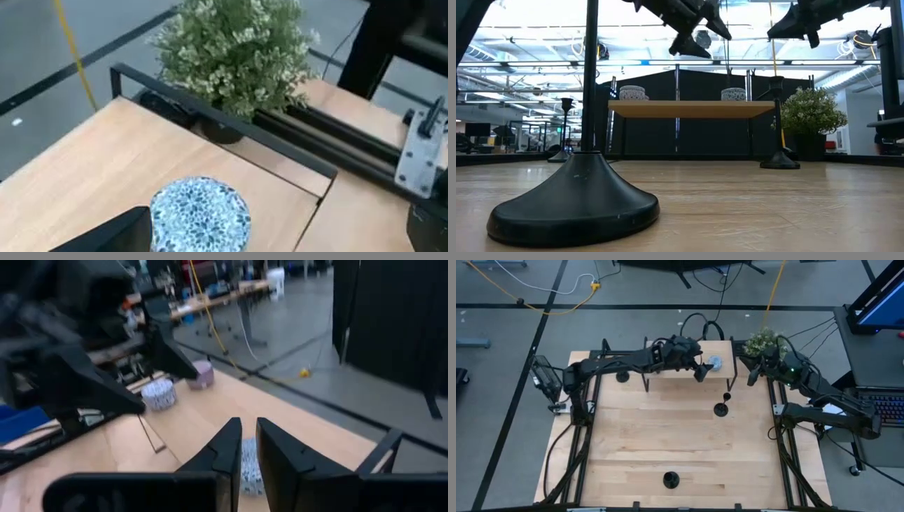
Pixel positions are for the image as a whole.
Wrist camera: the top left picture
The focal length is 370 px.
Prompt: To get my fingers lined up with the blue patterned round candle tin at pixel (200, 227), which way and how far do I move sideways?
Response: 3.5 cm to the left or so.

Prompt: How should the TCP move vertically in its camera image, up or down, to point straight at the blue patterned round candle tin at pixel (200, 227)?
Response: Nudge it down.

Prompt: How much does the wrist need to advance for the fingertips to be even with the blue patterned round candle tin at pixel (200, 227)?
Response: That'd be 8.4 cm.

